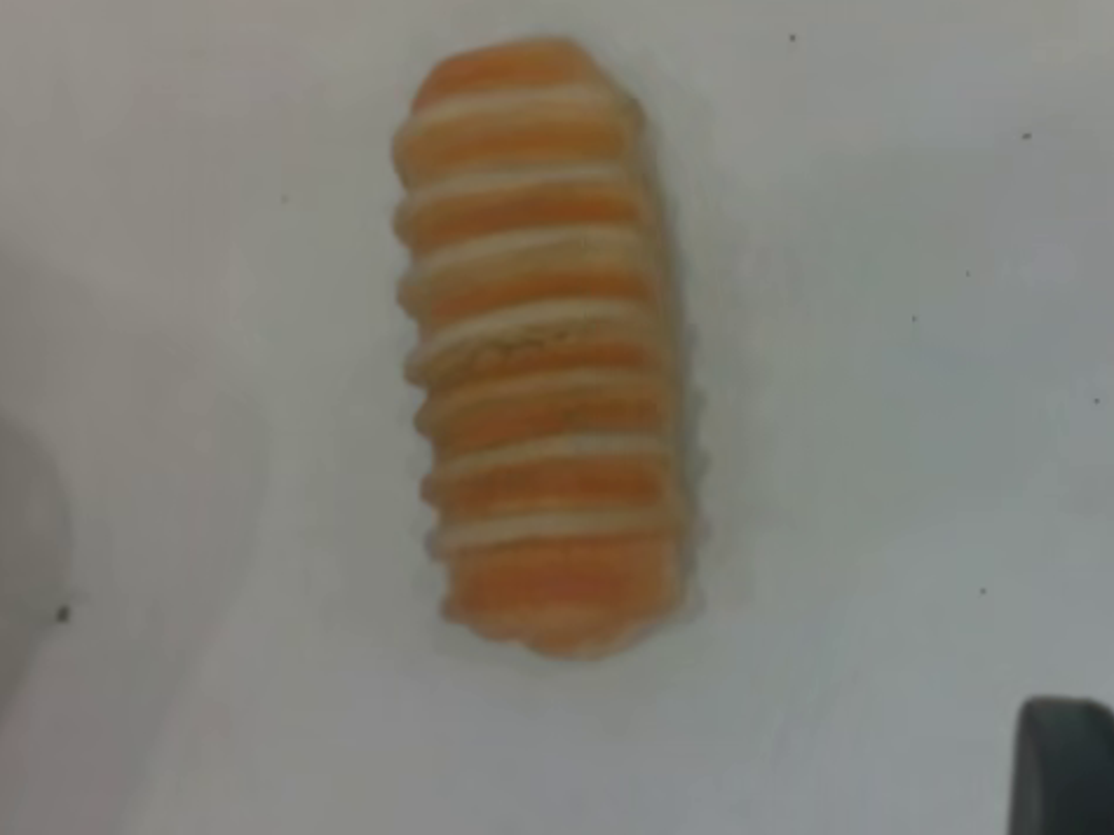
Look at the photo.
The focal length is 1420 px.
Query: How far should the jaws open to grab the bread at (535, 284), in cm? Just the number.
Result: 6.1
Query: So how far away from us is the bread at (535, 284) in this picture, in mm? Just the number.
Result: 318
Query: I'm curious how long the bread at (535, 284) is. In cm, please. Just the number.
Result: 14.7
